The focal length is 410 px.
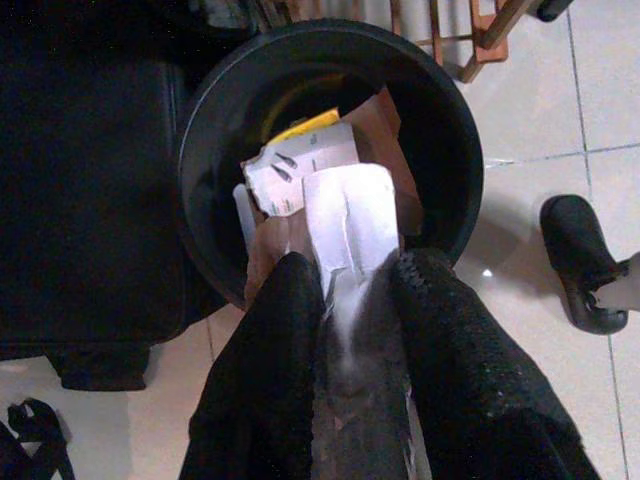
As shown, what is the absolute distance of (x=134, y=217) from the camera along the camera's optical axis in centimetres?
35.8

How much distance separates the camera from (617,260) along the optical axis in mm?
567

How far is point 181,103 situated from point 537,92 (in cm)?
47.5

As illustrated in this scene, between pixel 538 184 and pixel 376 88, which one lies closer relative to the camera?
pixel 376 88

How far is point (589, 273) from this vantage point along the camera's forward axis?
1.761 ft

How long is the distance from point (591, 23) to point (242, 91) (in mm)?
504

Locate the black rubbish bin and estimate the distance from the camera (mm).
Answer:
(456,129), 342 mm

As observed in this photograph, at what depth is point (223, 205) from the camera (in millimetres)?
410

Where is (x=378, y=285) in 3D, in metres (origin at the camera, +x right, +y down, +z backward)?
(0.013, 0.011, -0.096)

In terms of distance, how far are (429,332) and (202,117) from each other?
1.073 feet

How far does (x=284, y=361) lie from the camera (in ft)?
0.211

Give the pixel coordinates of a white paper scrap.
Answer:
(348, 225)

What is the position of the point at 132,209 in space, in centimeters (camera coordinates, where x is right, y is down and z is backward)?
(-17.0, -2.5, -35.7)

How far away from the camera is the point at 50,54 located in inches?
14.08

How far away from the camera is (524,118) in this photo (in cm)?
56.5

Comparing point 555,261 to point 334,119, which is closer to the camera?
point 334,119

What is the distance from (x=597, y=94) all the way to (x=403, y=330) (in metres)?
0.632

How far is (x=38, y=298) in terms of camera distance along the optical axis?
0.376 metres

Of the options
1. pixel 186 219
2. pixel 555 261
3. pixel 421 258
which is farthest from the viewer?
pixel 555 261
